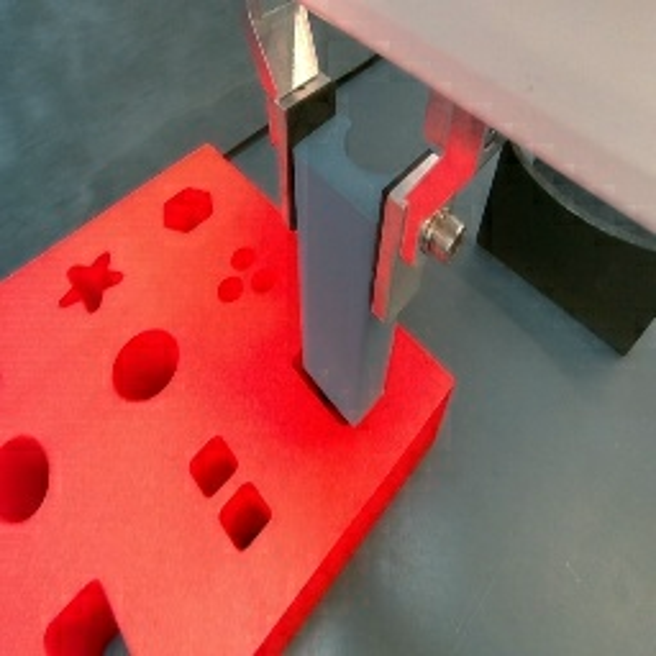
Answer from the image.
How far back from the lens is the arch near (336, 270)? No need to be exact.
The scene depth at the arch near (336, 270) is 14 cm.
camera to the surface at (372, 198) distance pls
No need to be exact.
The range from the camera to the surface at (372, 198) is 12 cm.
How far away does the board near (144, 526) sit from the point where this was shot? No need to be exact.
The range from the camera to the board near (144, 526) is 18 cm.
